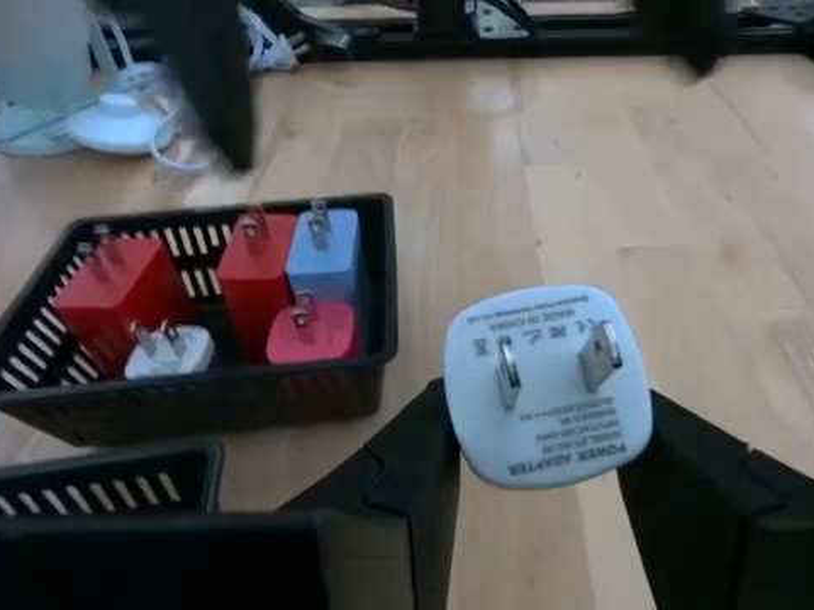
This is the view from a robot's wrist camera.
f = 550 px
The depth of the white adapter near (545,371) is 83 mm.
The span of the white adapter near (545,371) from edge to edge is 30 mm.
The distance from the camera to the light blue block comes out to 225 mm.
